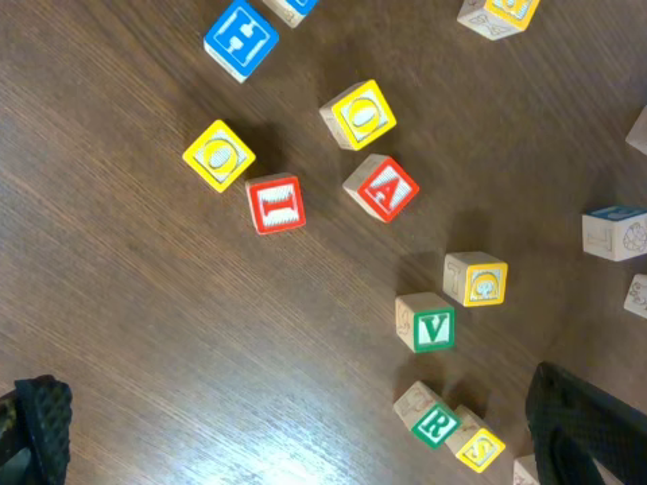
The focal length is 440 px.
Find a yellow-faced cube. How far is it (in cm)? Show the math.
Position in the image: (220, 156)
Edges: (199, 137), (238, 176)
Size in the image = √((238 - 199)² + (176 - 137)²) = 55 px
Actual size ≈ 3.1 cm
Depth = focal length · actual size / size in the image = 440 · 3.1 / 55 = 24.8 cm
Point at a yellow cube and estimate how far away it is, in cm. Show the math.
Position in the image: (475, 270)
Edges: (475, 252), (475, 306)
Size in the image = 306 - 252 = 54 px
Actual size ≈ 3.8 cm
Depth = focal length · actual size / size in the image = 440 · 3.8 / 54 = 31.0 cm
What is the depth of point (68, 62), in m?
0.25
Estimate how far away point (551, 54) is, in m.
0.29
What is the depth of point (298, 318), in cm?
31.4
